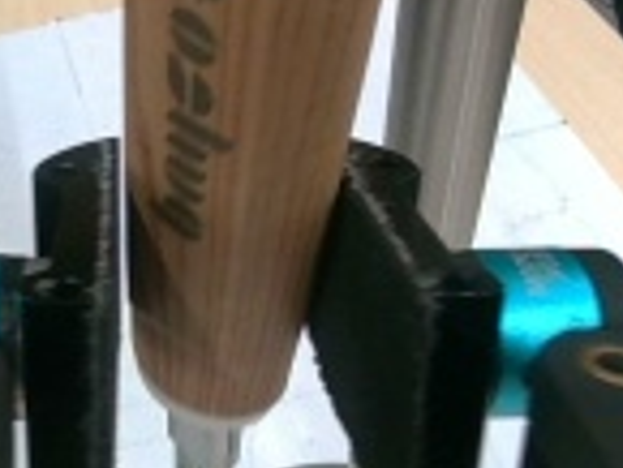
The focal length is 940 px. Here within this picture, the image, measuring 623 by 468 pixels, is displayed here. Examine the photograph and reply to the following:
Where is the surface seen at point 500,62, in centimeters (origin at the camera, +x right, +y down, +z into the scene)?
(2.8, -2.6, 14.9)

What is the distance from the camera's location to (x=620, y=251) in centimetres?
49.5

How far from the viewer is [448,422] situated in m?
0.080

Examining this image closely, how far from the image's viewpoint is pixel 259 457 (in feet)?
1.353

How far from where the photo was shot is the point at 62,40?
597mm

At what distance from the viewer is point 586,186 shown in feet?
1.719

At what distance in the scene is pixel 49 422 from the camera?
0.077 metres

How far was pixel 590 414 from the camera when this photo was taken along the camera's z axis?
66 mm

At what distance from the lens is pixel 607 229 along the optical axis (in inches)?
19.88

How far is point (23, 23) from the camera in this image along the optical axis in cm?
63.6

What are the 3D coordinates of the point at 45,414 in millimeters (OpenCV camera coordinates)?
(-22, 15, 76)

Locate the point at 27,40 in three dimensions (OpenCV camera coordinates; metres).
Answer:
(-0.188, -0.129, 0.596)
